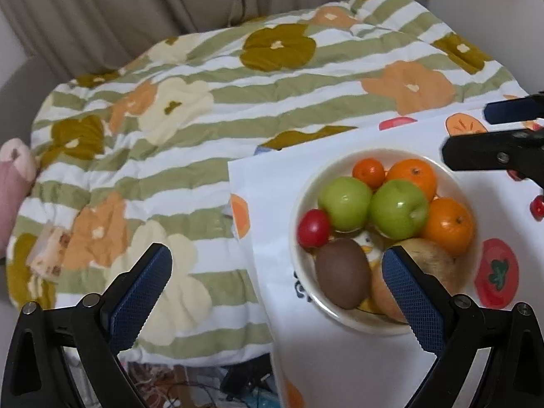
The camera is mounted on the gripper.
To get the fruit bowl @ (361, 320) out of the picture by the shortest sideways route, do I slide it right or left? right
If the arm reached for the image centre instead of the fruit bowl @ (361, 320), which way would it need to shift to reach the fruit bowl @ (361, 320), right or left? right
